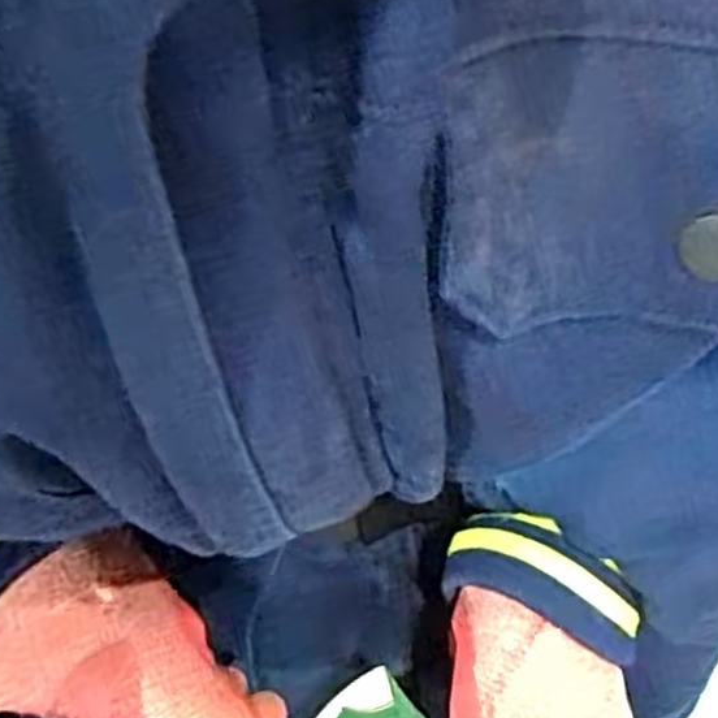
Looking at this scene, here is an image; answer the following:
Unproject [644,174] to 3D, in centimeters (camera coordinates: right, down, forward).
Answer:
(5.1, -3.3, 18.4)

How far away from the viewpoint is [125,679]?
28.0 cm

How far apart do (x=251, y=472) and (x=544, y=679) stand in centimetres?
13.0

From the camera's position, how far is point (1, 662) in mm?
288

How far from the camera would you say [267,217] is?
16.6 cm

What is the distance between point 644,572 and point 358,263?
0.164 meters

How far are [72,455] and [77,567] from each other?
0.100m

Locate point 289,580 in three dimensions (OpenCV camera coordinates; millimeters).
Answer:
(-25, 82, 380)

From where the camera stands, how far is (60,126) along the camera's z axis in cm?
16.1

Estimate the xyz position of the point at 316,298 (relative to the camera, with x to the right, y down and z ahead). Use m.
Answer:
(-0.006, -0.009, 0.176)

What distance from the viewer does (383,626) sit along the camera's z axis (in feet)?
1.283

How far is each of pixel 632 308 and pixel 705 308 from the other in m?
0.014

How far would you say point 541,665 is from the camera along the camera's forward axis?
0.295 m

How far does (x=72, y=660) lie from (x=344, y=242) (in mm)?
168

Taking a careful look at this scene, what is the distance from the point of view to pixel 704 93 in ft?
0.567

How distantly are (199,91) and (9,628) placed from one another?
193 mm

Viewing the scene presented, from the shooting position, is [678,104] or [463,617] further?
[463,617]

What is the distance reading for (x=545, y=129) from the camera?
18.2 centimetres

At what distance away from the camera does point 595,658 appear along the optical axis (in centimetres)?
29.9
